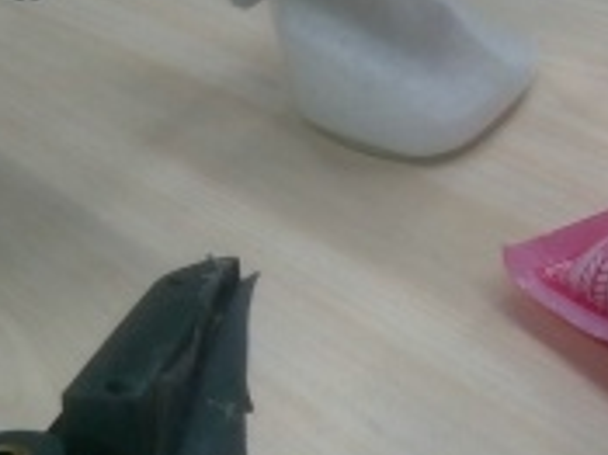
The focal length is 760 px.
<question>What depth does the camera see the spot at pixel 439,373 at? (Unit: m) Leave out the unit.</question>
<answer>0.185</answer>
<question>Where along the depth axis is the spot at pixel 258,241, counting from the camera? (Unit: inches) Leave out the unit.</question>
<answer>9.1</answer>
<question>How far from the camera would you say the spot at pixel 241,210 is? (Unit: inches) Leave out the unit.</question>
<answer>9.6</answer>
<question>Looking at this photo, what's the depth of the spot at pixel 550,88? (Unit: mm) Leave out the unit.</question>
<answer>258</answer>
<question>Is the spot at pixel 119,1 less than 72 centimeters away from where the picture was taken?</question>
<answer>yep</answer>
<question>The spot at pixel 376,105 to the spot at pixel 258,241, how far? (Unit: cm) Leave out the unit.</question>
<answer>5.5</answer>
